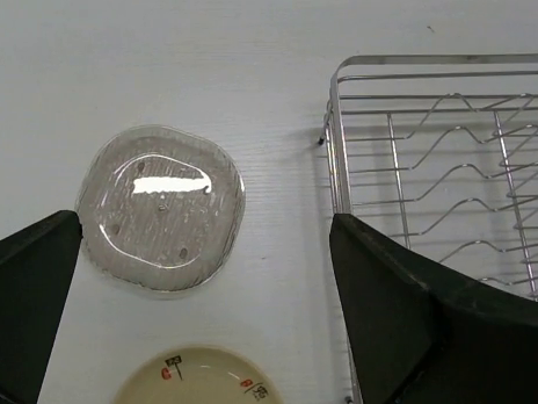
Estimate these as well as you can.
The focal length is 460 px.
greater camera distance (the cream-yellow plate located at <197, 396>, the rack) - The rack.
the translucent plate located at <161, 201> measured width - 147 mm.
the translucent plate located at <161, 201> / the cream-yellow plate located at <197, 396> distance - 171 mm.
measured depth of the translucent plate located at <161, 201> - 423 mm.
